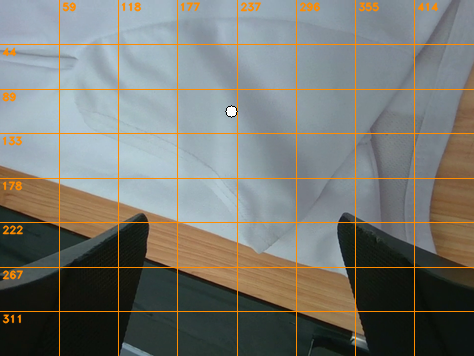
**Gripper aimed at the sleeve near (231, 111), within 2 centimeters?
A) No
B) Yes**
B

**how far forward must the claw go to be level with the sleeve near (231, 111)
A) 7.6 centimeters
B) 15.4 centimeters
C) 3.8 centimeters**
A

